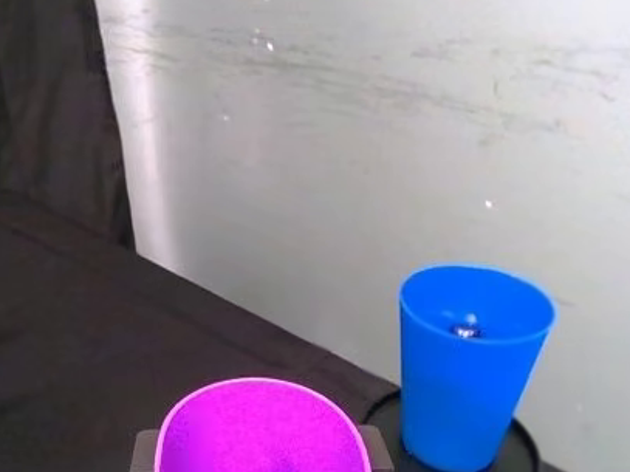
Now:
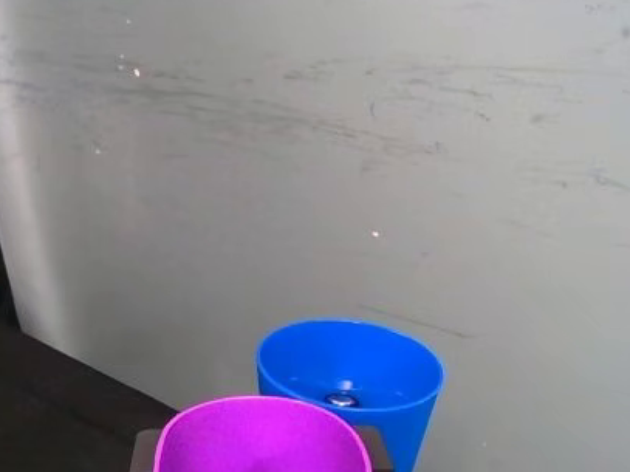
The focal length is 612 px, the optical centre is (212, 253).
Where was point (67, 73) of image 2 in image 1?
[202, 45]
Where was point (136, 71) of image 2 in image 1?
[270, 45]
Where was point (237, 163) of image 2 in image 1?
[359, 133]
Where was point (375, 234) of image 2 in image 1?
[488, 204]
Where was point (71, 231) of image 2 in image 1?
[193, 191]
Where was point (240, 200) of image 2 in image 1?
[359, 168]
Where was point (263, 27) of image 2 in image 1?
[396, 7]
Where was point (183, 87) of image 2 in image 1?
[313, 61]
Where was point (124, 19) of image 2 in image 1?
out of view
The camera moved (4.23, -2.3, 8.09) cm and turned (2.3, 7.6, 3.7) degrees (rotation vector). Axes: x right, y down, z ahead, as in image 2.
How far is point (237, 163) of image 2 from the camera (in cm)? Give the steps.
In image 1: (359, 133)
Lens distortion: small
Corrected for the turn = (359, 133) rotated by (-2.3, -7.6, -3.7) degrees = (268, 154)
Disparity in x = 268 - 237 = 31 px
Pixels from centre = 268 - 212 = 56 px
Depth = (focal length × move right - pixels from centre × move ahead) / disparity = (612 × 4.23 - 56 × 8.09) / 31 = (2588.76 - 453.04) / 31 = 2135.72 / 31 = 68.9 cm
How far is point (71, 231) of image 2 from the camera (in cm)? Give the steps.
In image 1: (193, 191)
Lens distortion: small
Corrected for the turn = (193, 191) rotated by (-2.3, -7.6, -3.7) degrees = (108, 219)
Disparity in x = 108 - 71 = 37 px
Pixels from centre = 108 - 212 = -104 px
Depth = (focal length × move right - pixels from centre × move ahead) / disparity = (612 × 4.23 - (-104) × 8.09) / 37 = (2588.76 - (-841.36)) / 37 = 3430.12 / 37 = 92.7 cm
